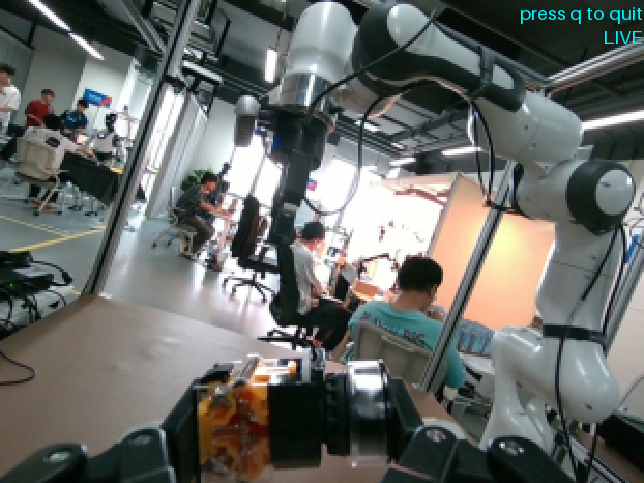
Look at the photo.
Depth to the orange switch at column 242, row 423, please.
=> 5.0 in.
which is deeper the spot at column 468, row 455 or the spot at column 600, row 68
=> The spot at column 600, row 68.
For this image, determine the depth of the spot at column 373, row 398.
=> 5.2 in.
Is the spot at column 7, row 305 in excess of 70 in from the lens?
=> No.
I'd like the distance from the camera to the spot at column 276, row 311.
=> 120.6 in.
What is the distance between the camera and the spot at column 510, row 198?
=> 30.0 in.
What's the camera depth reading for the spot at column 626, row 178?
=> 23.9 in.
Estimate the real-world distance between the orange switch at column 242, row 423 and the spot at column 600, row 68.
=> 54.8 in.
